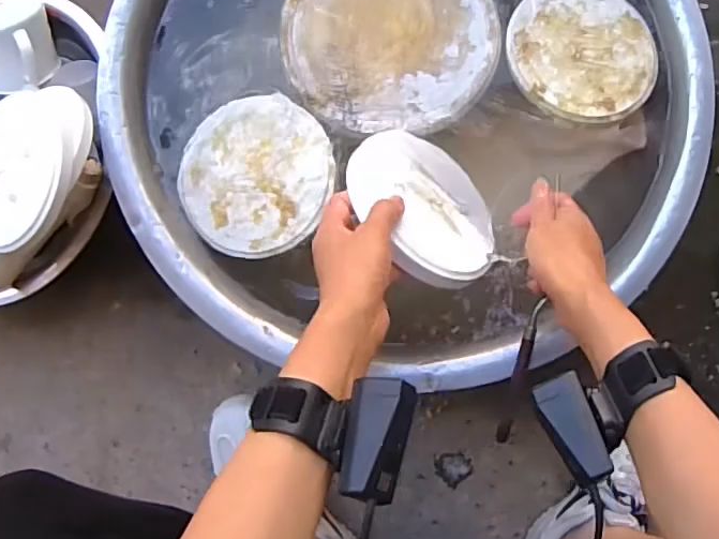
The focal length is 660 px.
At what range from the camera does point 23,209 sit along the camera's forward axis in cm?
52.1

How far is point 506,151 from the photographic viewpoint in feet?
1.878

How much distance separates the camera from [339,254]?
0.450 m

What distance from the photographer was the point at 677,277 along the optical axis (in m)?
0.676

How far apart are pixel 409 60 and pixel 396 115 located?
54mm

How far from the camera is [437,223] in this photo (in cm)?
53.2

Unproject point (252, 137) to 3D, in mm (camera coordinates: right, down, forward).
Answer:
(-96, -118, 580)

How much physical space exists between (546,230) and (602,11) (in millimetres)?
261

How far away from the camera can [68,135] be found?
51.6 centimetres

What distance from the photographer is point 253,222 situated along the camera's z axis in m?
0.578

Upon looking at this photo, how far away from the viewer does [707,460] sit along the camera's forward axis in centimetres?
30.8

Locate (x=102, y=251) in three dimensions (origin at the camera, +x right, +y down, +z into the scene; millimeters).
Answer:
(-290, -21, 703)

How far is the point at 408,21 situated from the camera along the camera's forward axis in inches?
22.40

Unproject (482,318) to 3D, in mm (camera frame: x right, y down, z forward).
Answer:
(105, 42, 557)
